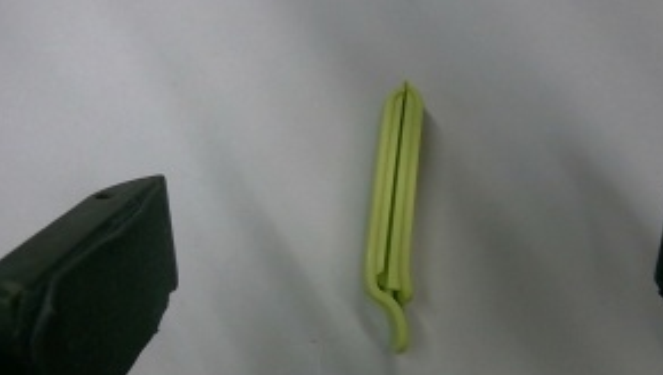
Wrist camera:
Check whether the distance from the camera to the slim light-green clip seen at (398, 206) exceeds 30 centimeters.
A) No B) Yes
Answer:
A
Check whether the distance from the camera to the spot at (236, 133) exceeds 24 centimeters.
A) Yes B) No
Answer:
B
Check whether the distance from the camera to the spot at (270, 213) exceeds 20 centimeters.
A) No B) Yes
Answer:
A
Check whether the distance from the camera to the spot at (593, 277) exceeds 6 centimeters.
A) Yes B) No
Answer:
A
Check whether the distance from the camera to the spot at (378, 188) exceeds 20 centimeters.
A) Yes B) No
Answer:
B
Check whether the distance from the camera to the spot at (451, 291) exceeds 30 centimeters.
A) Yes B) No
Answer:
B
